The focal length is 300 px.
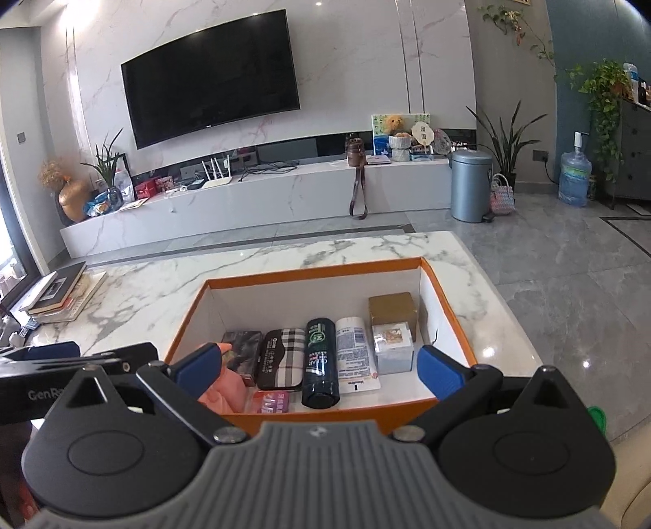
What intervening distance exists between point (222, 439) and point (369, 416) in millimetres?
172

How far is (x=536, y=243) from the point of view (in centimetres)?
126.9

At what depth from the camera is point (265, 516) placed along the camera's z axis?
3.4 cm

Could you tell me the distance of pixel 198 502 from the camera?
0.115 feet

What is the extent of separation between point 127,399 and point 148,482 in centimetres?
4.7

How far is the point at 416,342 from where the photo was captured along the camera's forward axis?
388 mm

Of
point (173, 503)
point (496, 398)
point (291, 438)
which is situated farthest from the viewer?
point (496, 398)

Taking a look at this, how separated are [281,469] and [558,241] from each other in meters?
1.70

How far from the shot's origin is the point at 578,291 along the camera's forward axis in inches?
35.67

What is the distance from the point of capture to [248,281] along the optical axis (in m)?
0.42

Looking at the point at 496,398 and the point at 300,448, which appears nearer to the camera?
the point at 300,448

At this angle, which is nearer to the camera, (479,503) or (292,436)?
(479,503)

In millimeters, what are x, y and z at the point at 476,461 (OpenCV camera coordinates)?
(28, 35, 45)

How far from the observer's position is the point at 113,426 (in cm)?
4.9

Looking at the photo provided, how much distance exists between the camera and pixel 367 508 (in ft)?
0.12

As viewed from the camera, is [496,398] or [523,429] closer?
[523,429]

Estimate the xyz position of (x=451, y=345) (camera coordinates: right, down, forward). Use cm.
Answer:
(12.4, 6.8, 28.1)

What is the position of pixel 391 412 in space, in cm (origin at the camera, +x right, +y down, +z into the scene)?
(4.6, 9.8, 20.2)

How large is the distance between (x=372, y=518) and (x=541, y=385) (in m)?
0.07

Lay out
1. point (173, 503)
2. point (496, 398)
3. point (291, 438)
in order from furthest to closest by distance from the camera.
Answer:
point (496, 398) → point (291, 438) → point (173, 503)

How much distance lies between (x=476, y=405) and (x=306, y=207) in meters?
1.85

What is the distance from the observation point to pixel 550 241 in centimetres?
125.3
